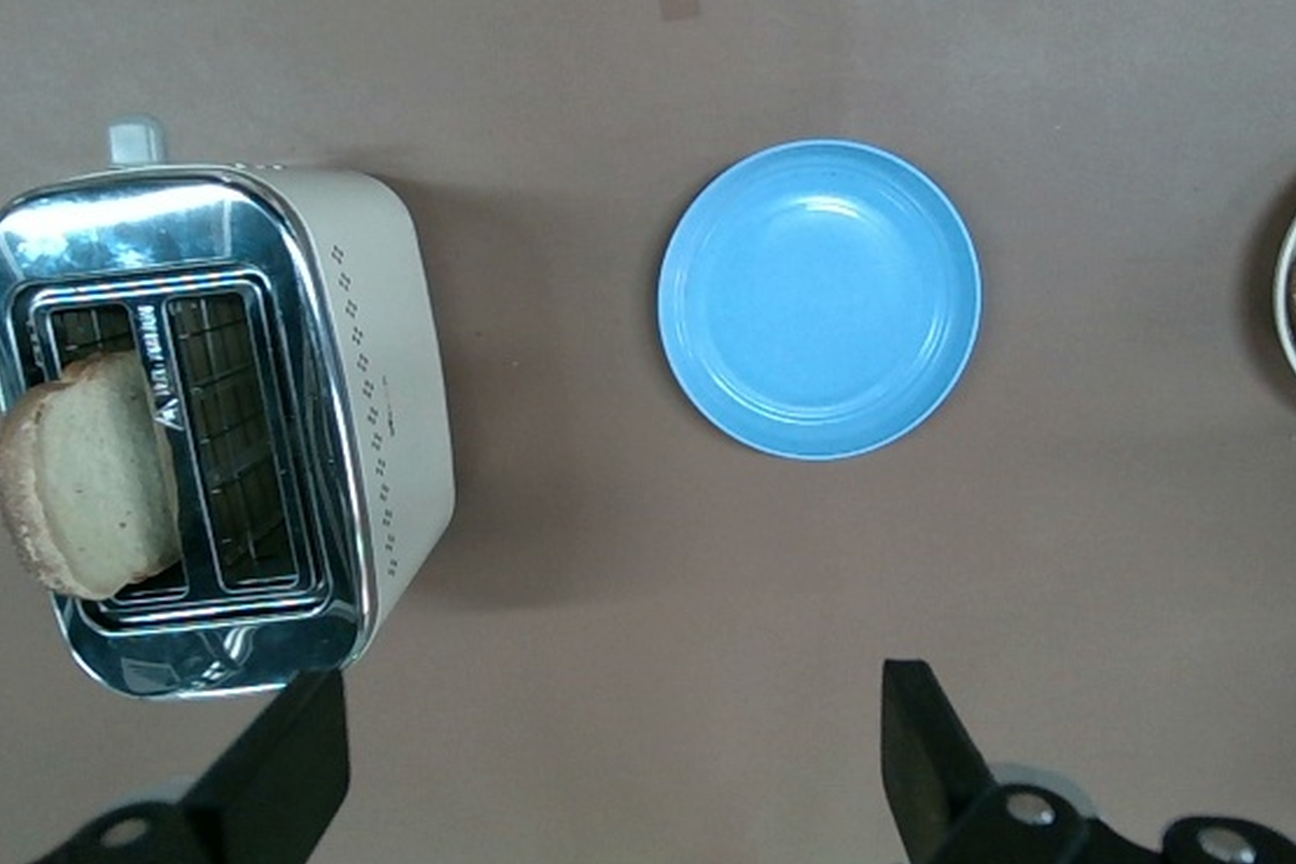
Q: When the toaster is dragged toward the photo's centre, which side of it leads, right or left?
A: right
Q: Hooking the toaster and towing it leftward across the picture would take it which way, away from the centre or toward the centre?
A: away from the centre
